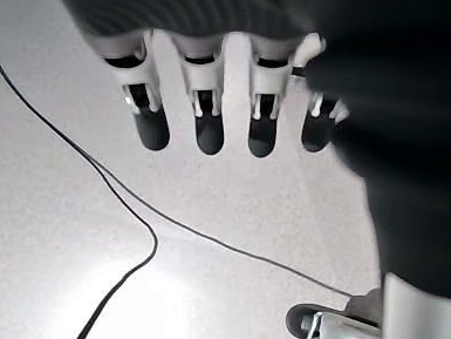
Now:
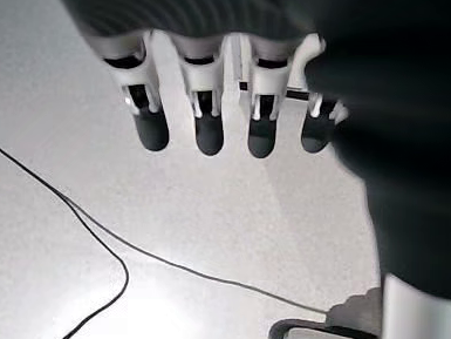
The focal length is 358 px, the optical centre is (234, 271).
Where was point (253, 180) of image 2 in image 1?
[284, 164]
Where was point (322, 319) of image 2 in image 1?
[345, 306]
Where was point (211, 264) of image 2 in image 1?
[235, 244]
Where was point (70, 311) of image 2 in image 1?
[95, 277]
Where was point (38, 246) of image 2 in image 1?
[67, 212]
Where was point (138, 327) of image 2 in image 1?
[160, 299]
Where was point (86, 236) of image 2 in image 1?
[115, 205]
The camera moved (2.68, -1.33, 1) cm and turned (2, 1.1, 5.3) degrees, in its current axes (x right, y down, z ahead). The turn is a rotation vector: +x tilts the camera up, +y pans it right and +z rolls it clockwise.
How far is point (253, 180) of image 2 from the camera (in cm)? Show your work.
Same point in image 1: (284, 164)
Lens distortion: small
Corrected for the turn = (284, 164) rotated by (-2, -1.1, -5.3) degrees = (267, 174)
Parallax in x = 267 - 253 = 14 px
Pixels from centre = 267 - 234 = 33 px
Depth = (focal length * move right - pixels from centre * move ahead) / parallax = (358 * 2.68 - 33 * 1) / 14 = (959.44 - 33) / 14 = 926.44 / 14 = 66.2 cm
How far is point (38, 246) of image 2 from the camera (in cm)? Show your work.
Same point in image 1: (67, 212)
Lens distortion: small
Corrected for the turn = (67, 212) rotated by (-2, -1.1, -5.3) degrees = (55, 240)
Parallax in x = 55 - 38 = 17 px
Pixels from centre = 55 - 234 = -179 px
Depth = (focal length * move right - pixels from centre * move ahead) / parallax = (358 * 2.68 - (-179) * 1) / 17 = (959.44 - (-179)) / 17 = 1138.44 / 17 = 67.0 cm
